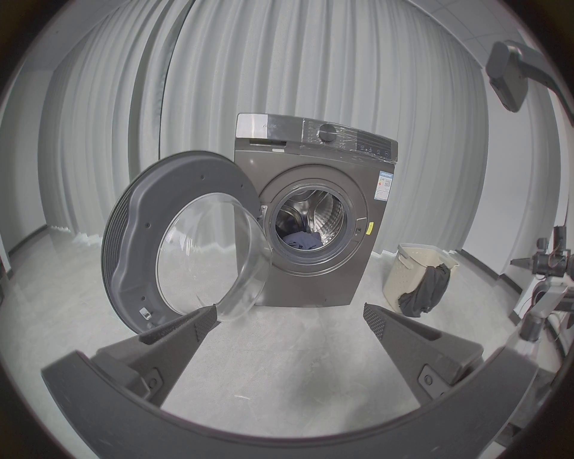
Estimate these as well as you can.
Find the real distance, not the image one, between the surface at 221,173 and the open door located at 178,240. 160 millimetres
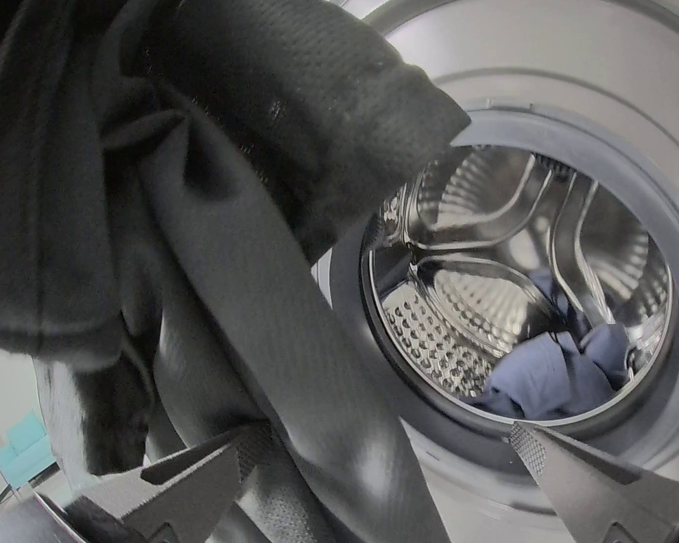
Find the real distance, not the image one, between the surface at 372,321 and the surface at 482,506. 266 millimetres
